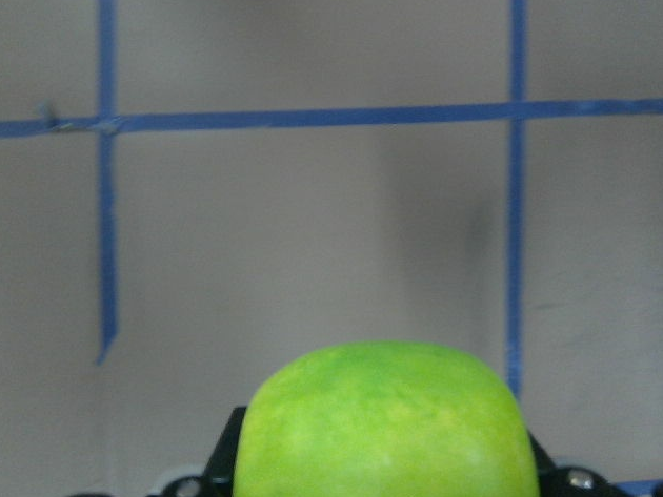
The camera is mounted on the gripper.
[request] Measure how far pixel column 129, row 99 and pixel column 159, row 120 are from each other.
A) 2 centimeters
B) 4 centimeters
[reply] A
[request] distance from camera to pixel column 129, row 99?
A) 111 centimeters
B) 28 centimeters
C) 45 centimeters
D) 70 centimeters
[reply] B
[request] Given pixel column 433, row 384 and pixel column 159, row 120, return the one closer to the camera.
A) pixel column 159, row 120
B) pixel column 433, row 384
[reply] B
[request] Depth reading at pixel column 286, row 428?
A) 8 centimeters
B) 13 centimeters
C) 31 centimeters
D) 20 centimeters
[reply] B
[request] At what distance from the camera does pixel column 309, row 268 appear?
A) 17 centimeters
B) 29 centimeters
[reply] B
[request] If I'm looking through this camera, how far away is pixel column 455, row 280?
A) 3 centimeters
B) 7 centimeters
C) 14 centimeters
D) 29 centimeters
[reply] D
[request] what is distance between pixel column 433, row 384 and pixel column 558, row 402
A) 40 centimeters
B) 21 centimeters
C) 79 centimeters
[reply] B
